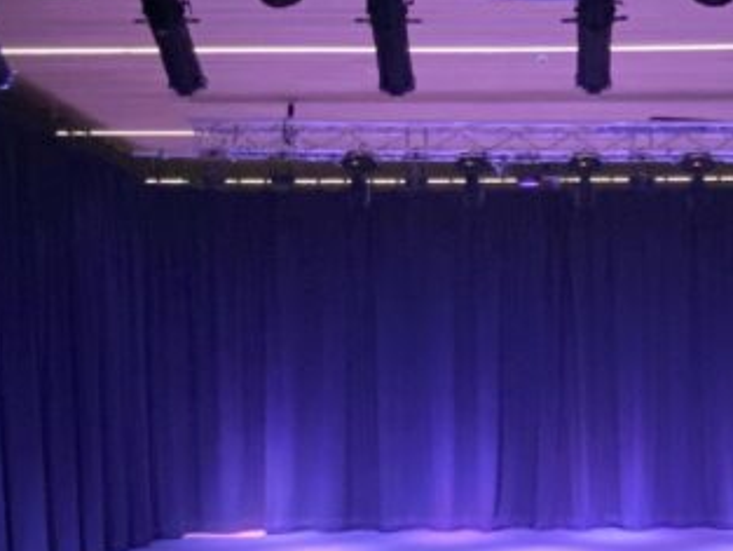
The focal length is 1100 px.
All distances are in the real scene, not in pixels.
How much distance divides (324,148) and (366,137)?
502 mm

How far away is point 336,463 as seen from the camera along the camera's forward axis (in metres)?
12.3

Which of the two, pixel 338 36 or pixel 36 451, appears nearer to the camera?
pixel 338 36

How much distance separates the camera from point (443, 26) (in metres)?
7.35

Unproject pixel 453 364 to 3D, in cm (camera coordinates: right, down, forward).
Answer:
(97, 99, 1229)

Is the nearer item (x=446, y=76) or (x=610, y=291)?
(x=446, y=76)

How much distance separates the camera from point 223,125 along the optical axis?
10578mm

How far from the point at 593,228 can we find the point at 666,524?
134 inches

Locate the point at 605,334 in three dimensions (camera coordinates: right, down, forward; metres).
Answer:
(2.68, 0.65, 12.12)

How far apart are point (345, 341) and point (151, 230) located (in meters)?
2.39

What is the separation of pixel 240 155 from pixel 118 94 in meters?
1.53

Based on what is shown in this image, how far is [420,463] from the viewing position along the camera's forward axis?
12.2 meters

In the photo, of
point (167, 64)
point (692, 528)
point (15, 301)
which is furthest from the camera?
point (692, 528)

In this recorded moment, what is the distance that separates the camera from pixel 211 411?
1261cm

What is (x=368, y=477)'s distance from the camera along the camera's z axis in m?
12.3

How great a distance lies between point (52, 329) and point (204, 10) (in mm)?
4046

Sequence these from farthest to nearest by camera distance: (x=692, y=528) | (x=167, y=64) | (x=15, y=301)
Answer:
(x=692, y=528)
(x=15, y=301)
(x=167, y=64)

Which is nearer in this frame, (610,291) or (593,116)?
(593,116)

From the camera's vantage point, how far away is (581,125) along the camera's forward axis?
9.97 m

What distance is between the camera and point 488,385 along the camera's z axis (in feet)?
40.1

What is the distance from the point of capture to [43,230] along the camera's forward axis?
10377 millimetres

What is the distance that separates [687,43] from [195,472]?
750 centimetres

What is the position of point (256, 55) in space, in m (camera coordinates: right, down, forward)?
(-0.75, -1.56, 8.26)
